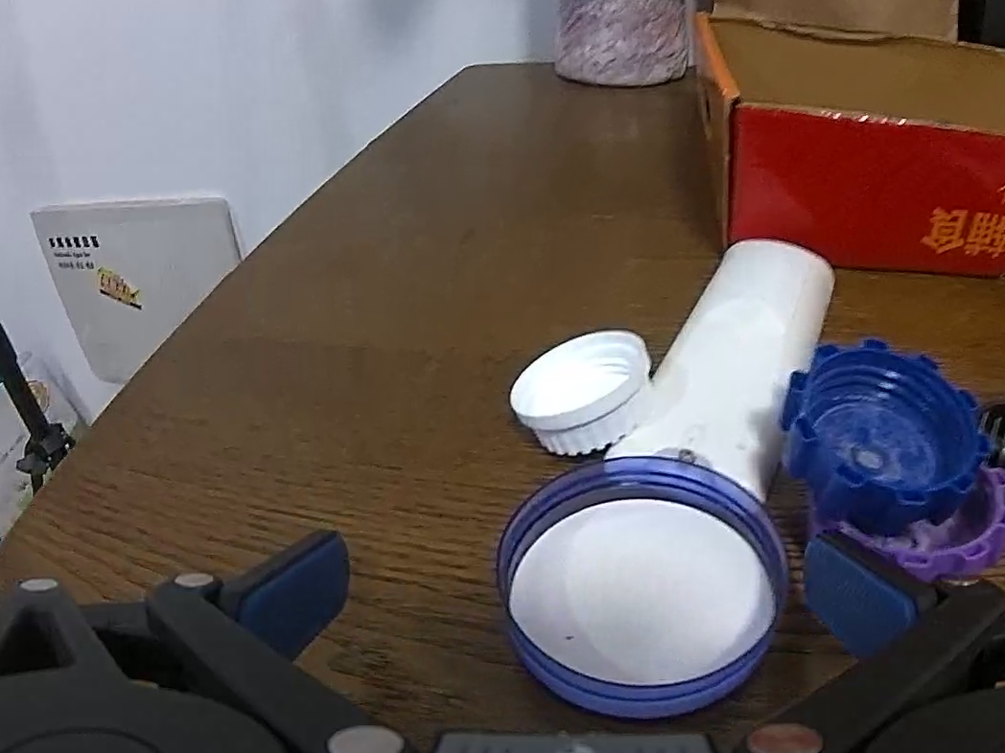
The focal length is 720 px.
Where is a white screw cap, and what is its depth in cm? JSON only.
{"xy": [578, 392], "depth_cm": 20.0}
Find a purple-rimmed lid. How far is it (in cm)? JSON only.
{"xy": [640, 597], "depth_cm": 16.1}
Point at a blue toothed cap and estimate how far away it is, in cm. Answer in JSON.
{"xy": [883, 449], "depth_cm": 16.0}
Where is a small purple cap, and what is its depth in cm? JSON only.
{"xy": [959, 536], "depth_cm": 15.5}
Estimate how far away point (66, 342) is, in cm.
102.9
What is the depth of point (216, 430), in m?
0.23
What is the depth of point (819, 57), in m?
0.45
